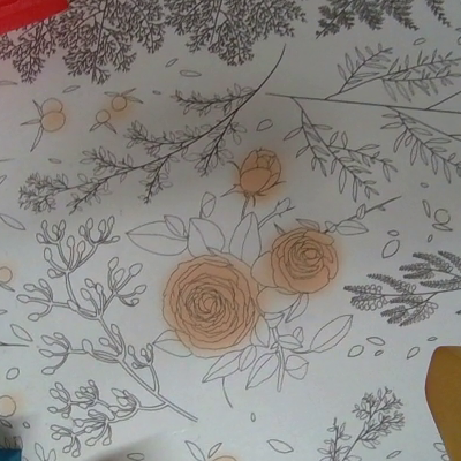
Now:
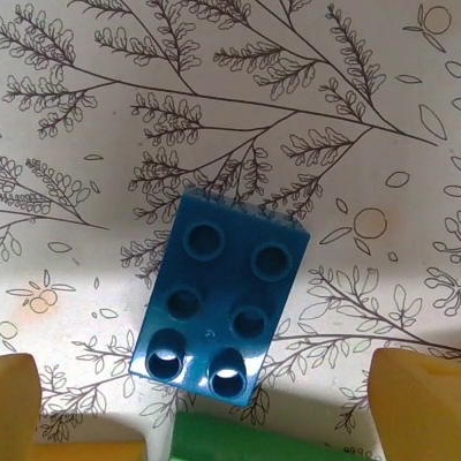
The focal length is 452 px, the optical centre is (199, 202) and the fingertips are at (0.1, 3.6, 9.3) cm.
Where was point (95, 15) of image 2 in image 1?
out of view
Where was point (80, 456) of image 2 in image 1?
out of view
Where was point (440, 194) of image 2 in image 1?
[40, 375]
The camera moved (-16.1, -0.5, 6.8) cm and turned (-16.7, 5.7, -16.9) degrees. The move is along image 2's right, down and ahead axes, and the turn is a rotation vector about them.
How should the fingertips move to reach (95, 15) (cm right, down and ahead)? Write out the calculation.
Same point in image 1: out of view, so can't triangulate
Estimated depth ≈ 11.6 cm
Right of the camera = (x - centre x) * depth / focal length = (95 - 199) * 11.6 / 452 = -2.7 cm
Down from the camera = (y - centre y) * depth / focal length = (15 - 202) * 11.6 / 452 = -4.8 cm
From the fingertips = (right, down, depth) - fingertips = (-2.7, -4.8, 11.6) - (0.1, 3.6, 9.3) = (-2.8, -8.4, 2.3) cm
Between the fingers? no
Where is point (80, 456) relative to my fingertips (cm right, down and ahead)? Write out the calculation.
Same point in image 1: out of view, so can't triangulate
Estimated depth ≈ 13.1 cm
Right of the camera = (x - centre x) * depth / focal length = (80 - 199) * 13.1 / 452 = -3.4 cm
Down from the camera = (y - centre y) * depth / focal length = (456 - 202) * 13.1 / 452 = 7.4 cm
From the fingertips = (right, down, depth) - fingertips = (-3.4, 7.4, 13.1) - (0.1, 3.6, 9.3) = (-3.5, 3.8, 3.8) cm
Between the fingers? no
